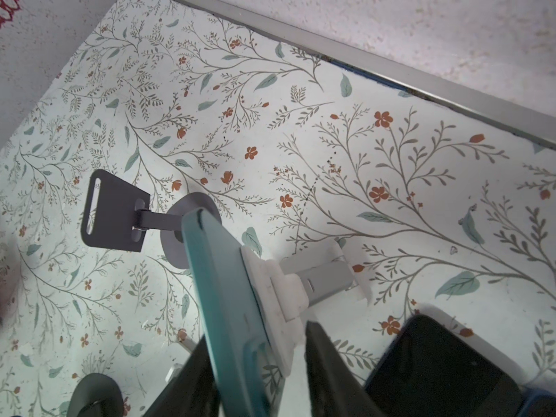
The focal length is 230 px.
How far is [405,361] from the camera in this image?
0.18 m

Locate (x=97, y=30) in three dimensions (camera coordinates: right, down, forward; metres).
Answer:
(-0.380, -0.351, 0.459)

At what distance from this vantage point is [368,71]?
265mm

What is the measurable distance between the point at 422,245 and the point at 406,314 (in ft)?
0.18

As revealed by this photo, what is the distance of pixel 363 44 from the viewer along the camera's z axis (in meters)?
0.29

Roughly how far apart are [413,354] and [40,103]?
725mm

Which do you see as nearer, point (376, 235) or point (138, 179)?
point (376, 235)

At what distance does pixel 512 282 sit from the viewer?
0.610ft

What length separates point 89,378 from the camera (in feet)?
0.86

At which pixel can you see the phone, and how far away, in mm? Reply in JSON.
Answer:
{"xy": [222, 307], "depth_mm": 68}

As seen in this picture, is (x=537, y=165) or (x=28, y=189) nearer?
(x=537, y=165)

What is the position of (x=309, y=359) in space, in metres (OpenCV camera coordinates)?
(0.011, 0.053, 0.090)

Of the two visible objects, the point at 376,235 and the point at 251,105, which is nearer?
the point at 376,235

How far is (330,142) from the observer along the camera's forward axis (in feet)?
0.83

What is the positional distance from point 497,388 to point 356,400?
0.586 feet

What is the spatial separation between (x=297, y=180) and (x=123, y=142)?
11.31 inches

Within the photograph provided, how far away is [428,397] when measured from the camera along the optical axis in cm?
17.7

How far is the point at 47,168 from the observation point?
1.274 ft
